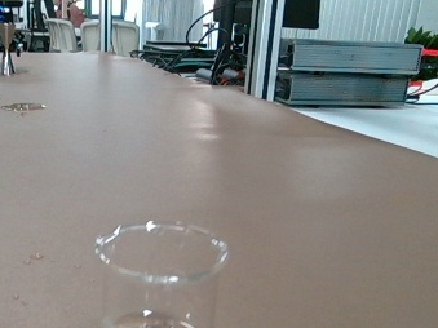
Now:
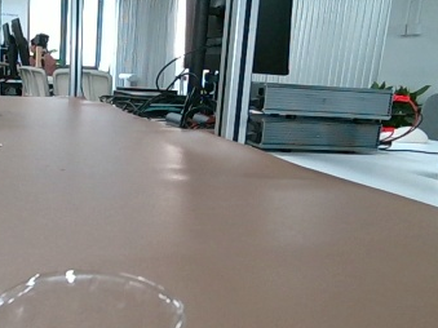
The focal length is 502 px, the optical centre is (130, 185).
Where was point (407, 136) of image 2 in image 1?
[437, 88]
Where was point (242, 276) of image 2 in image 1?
[268, 225]
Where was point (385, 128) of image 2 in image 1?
[413, 82]
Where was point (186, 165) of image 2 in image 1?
[217, 124]
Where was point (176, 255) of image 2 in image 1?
[212, 207]
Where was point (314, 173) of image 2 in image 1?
[339, 130]
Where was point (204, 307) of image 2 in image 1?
[237, 250]
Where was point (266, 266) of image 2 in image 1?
[289, 217]
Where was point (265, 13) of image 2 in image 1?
out of view
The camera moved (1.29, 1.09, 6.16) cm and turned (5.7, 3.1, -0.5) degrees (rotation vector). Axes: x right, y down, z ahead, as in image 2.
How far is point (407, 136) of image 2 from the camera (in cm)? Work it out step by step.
In image 1: (437, 88)
Lens distortion: small
Corrected for the turn = (437, 88) rotated by (-5.7, -3.1, 0.5) degrees = (398, 144)
Parallax in x = 398 − 407 = -9 px, too small to triangulate
Depth by eye ≈ 114.2 cm
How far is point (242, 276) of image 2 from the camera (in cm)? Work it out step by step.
In image 1: (268, 225)
Lens distortion: small
Corrected for the turn = (268, 225) rotated by (-5.7, -3.1, 0.5) degrees = (240, 276)
Parallax in x = 240 − 242 = -2 px, too small to triangulate
Depth by eye ≈ 30.8 cm
